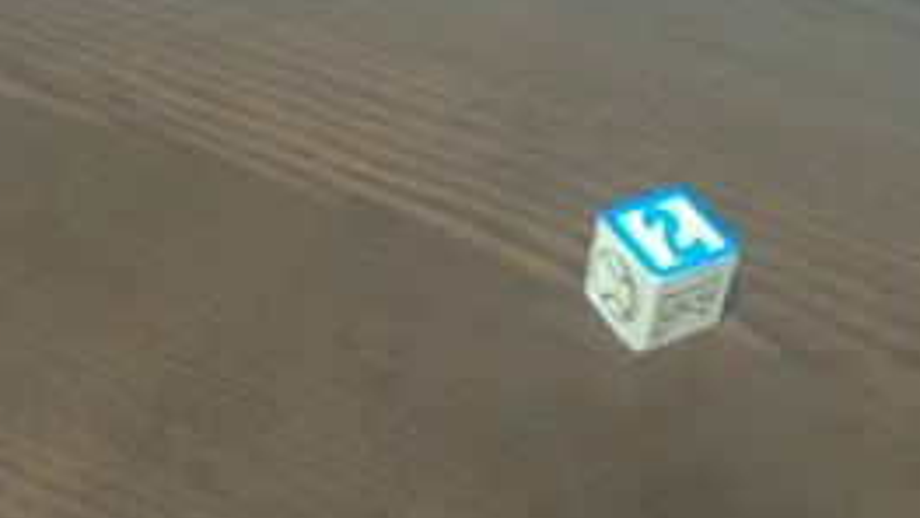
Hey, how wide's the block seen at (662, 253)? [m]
about 0.045 m
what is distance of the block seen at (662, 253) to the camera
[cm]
about 30.3 cm
